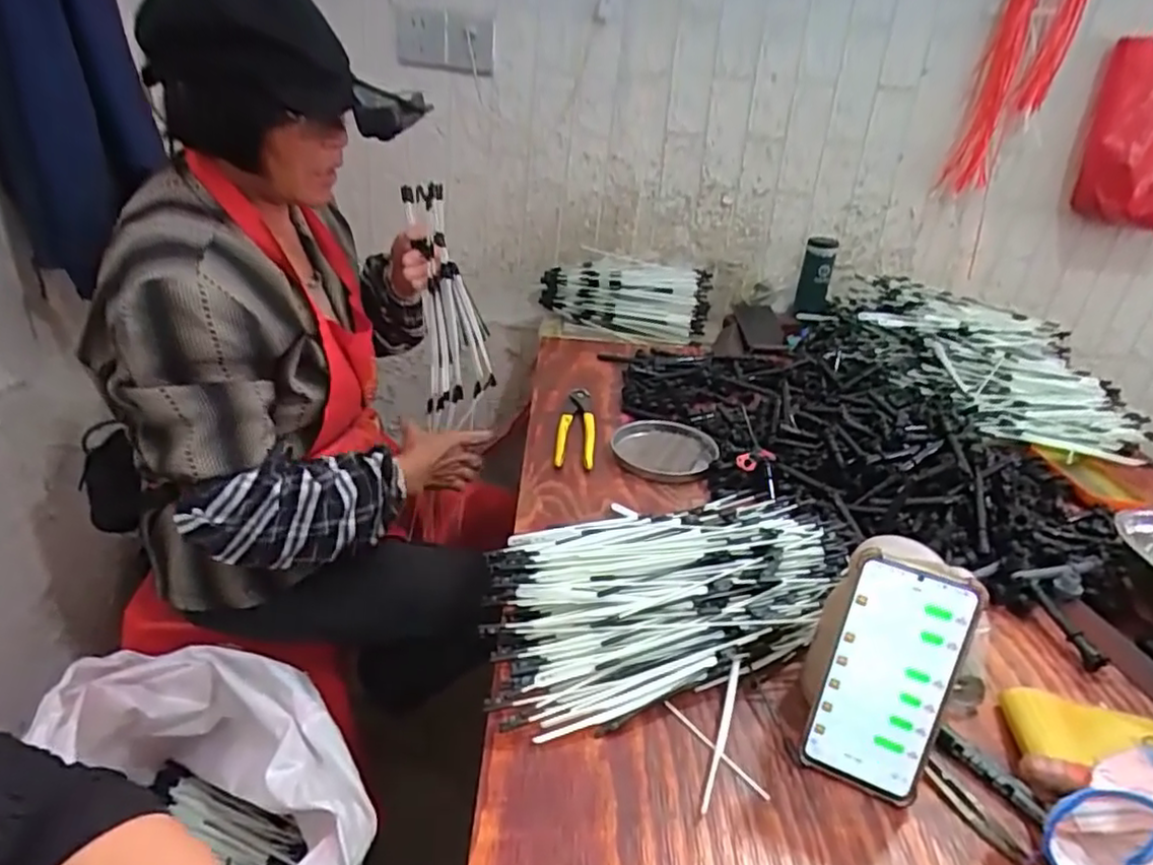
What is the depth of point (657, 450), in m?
0.862
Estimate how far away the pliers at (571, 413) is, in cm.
90.5
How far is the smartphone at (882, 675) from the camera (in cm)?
46.0
